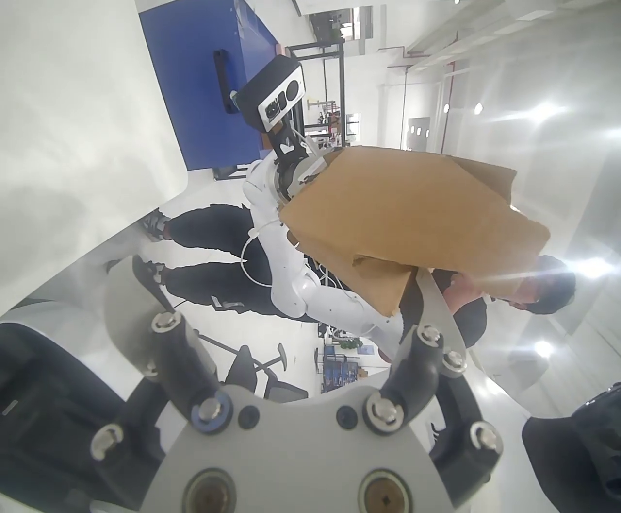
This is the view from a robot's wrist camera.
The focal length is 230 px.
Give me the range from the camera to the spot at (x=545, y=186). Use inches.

138.9 in

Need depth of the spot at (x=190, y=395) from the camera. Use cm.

6.4 cm

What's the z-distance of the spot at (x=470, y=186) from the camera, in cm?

10.8 cm

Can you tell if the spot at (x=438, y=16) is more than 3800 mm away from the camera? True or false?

True

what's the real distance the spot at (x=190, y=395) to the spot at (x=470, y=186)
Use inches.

5.6 in

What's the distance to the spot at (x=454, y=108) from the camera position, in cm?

560.3 cm

